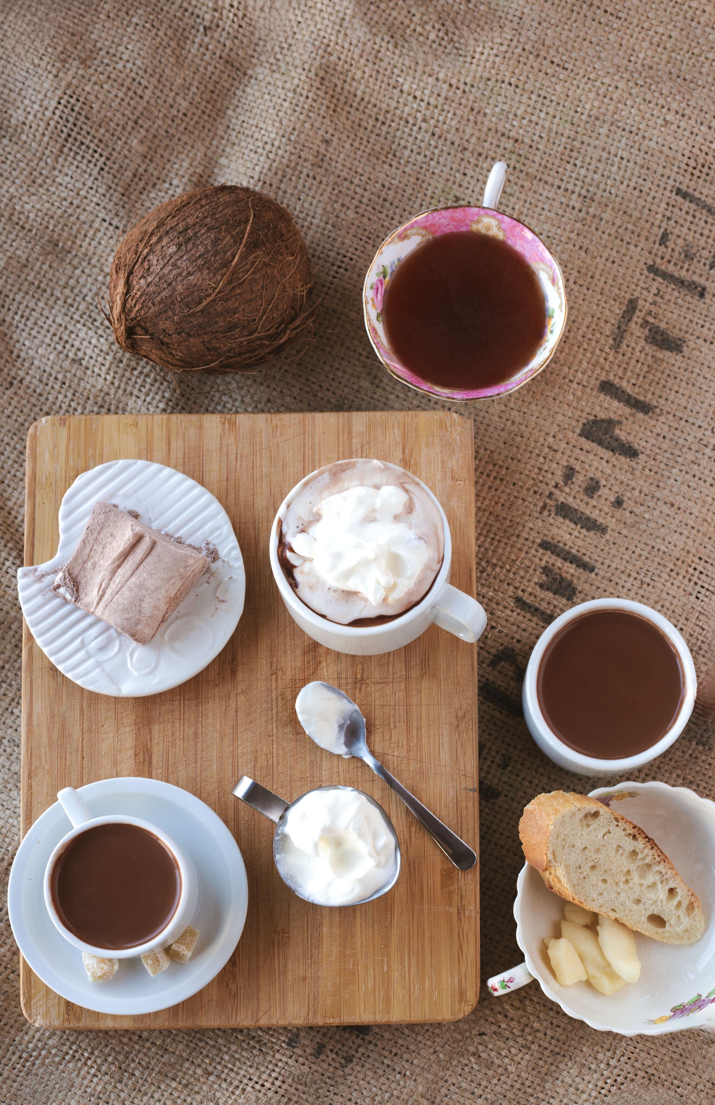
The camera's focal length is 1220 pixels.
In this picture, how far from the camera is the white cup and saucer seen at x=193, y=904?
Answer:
Roughly 56.3 centimeters
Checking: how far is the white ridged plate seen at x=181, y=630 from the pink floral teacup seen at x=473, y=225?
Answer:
Roughly 26.9 centimeters
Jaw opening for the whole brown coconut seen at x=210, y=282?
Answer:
Roughly 9.9 centimeters
